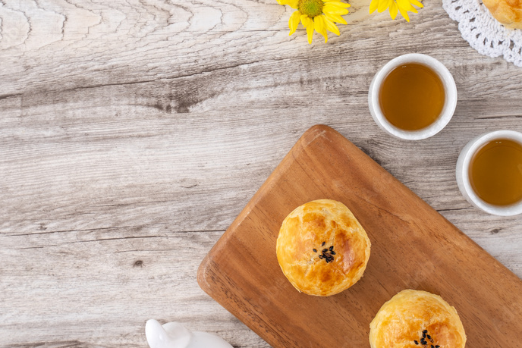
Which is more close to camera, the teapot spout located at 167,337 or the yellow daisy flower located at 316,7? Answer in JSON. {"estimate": "teapot spout"}
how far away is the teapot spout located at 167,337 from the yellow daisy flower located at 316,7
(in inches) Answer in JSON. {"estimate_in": 9.3}
